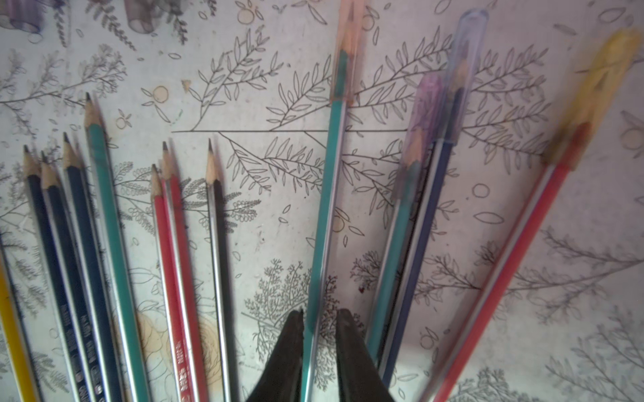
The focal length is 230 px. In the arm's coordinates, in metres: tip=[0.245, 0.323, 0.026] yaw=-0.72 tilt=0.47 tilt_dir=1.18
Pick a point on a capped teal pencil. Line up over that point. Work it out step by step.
Capped teal pencil: pixel (329, 195)
Going straight down, the gripper lands at: (323, 313)
Gap right in the image ≈ 0.003 m
Gap up in the image ≈ 0.052 m
Image right, in the arm's axes = (cos(yaw), sin(yaw)) = (cos(-0.72), sin(-0.72)) = (0.752, -0.659)
Image up, in the arm's axes = (-sin(yaw), cos(yaw)) = (0.659, 0.752)
Move = gap right × image right + gap up × image up = 0.003 × (0.752, -0.659) + 0.052 × (0.659, 0.752) = (0.037, 0.037) m
Goal = tip + move = (0.245, 0.323) + (0.037, 0.037) = (0.282, 0.360) m
Distance to move = √(0.037² + 0.037²) = 0.052 m
Lined up to begin with (within 0.02 m)? 0.052 ≥ 0.02, so no
